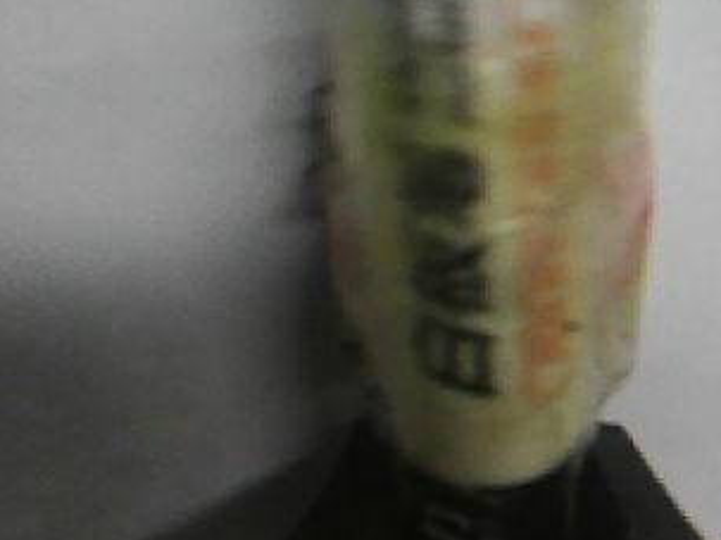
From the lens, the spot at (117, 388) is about 11.5 cm away.
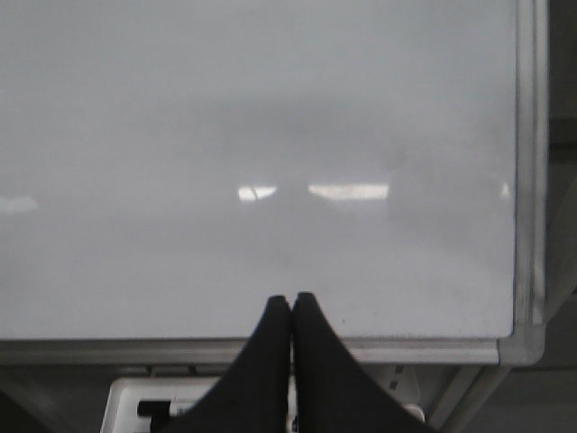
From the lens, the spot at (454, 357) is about 30.9 cm away.
